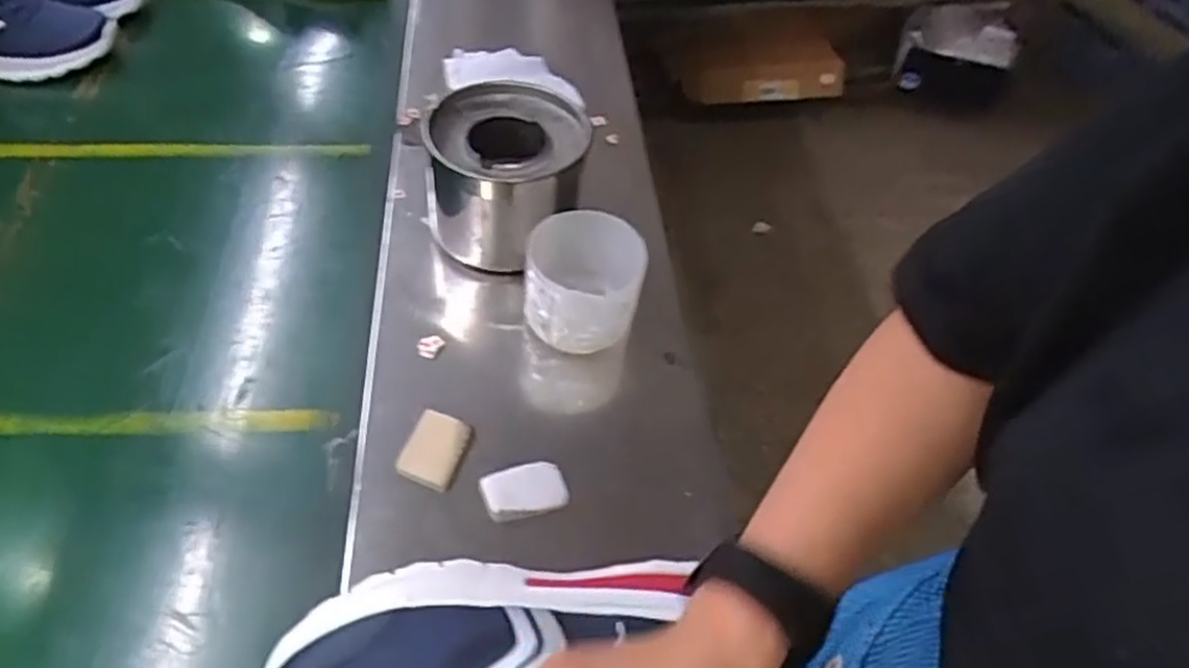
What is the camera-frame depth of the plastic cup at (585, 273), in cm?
64.9
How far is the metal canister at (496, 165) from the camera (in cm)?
72.4
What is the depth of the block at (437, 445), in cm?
58.8
